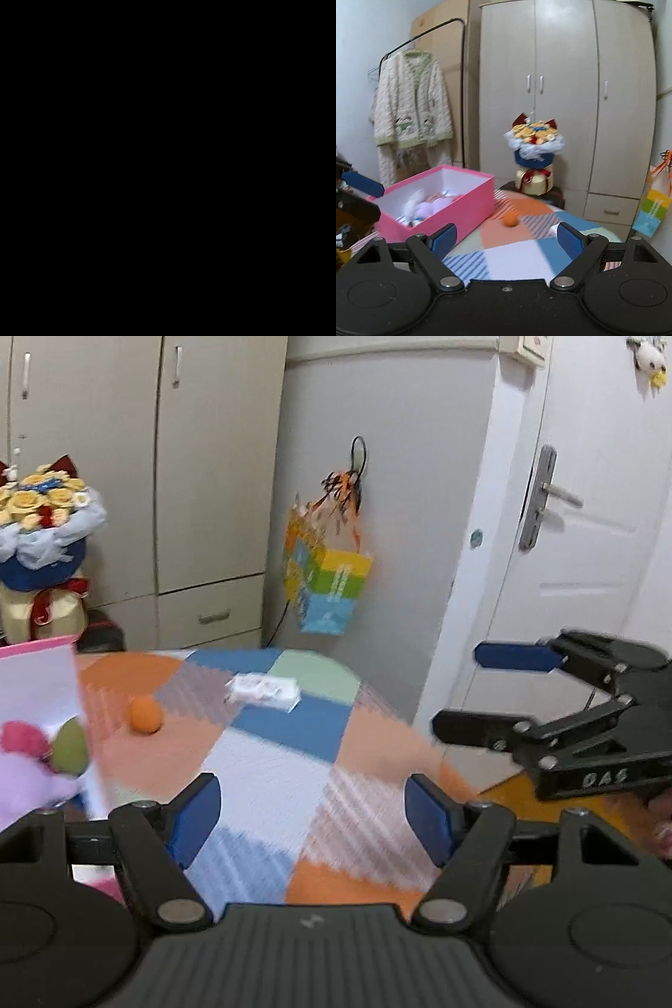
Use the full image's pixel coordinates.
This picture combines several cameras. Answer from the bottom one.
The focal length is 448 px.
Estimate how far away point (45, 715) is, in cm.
42.9
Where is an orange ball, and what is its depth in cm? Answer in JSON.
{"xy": [145, 714], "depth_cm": 45.6}
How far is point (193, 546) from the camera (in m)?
1.118
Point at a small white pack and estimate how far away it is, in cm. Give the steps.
Position in the image: (264, 690)
Opposite edges: (226, 686), (300, 696)
Size in the image = √((300 − 226)² + (696 − 686)²) = 75 px
True size ≈ 9.1 cm
Distance from the camera = focal length × true size ÷ size in the image = 448 × 9.1 ÷ 75 = 54.4 cm
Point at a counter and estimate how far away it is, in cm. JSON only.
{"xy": [280, 751], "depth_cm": 47.3}
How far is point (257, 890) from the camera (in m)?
0.333
